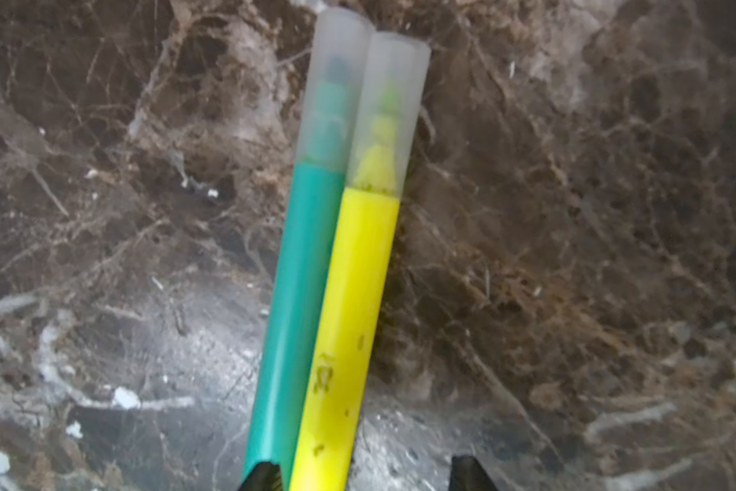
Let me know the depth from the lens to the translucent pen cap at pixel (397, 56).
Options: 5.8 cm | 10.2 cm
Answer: 10.2 cm
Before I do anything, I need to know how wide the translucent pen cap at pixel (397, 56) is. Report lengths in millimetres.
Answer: 15 mm
